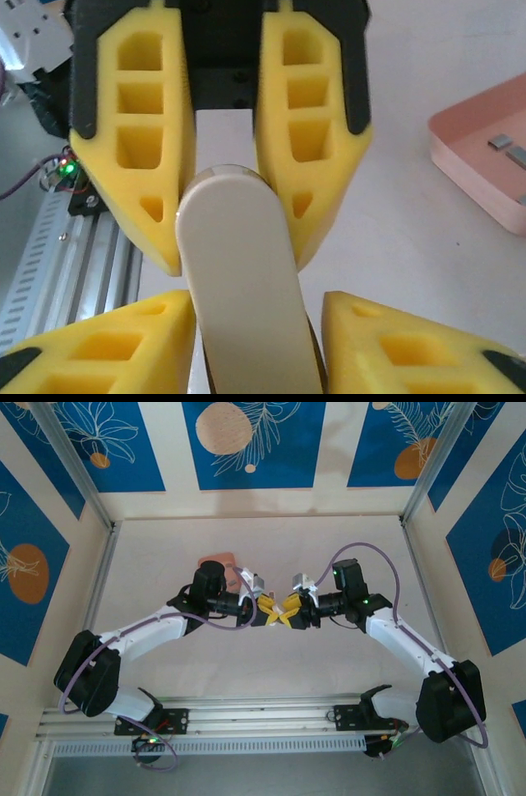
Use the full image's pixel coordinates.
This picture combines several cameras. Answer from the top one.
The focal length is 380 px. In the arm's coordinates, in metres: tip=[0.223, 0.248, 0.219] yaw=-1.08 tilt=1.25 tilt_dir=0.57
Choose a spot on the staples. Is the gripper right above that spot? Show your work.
Staples: at (524, 157)
Where the gripper would land: (259, 308)
Error right in the image ≈ 0.200 m
Error up in the image ≈ 0.208 m
Image right, in the arm's axes = (cos(yaw), sin(yaw)) = (cos(-1.08), sin(-1.08)) = (0.471, -0.882)
Image up, in the arm's axes = (-sin(yaw), cos(yaw)) = (0.882, 0.471)
Move = error right · image right + error up · image up = 0.200 · (0.471, -0.882) + 0.208 · (0.882, 0.471) = (0.278, -0.078) m
New position = tip + move = (0.223, 0.248) + (0.278, -0.078) = (0.501, 0.170) m
Distance to move = √(0.278² + (-0.078)²) = 0.289 m
Lined up (within 0.02 m)? 0.289 ≥ 0.02, so no
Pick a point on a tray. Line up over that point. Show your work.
Tray: at (468, 178)
Where the gripper would land: (259, 308)
Error right in the image ≈ 0.139 m
Error up in the image ≈ 0.179 m
Image right, in the arm's axes = (cos(yaw), sin(yaw)) = (cos(-1.08), sin(-1.08)) = (0.471, -0.882)
Image up, in the arm's axes = (-sin(yaw), cos(yaw)) = (0.882, 0.471)
Move = error right · image right + error up · image up = 0.139 · (0.471, -0.882) + 0.179 · (0.882, 0.471) = (0.223, -0.038) m
New position = tip + move = (0.223, 0.248) + (0.223, -0.038) = (0.446, 0.210) m
Distance to move = √(0.223² + (-0.038)²) = 0.226 m
Lined up before the move (within 0.02 m)? 0.226 ≥ 0.02, so no
